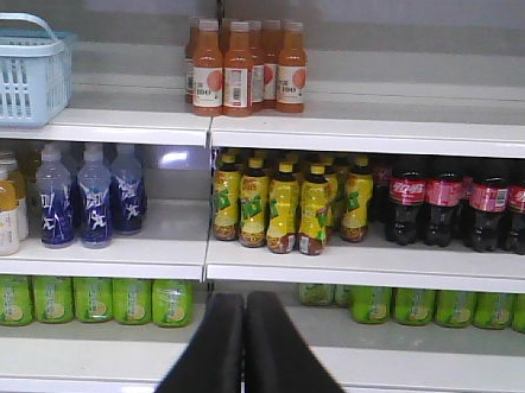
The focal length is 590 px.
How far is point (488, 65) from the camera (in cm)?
145.0
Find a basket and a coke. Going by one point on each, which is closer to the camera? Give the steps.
Basket: pixel (13, 74), depth ≈ 107.3 cm
Coke: pixel (406, 183), depth ≈ 133.8 cm
Depths: 107.3 < 133.8
Closer: basket
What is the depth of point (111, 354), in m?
1.208
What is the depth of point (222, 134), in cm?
101.4
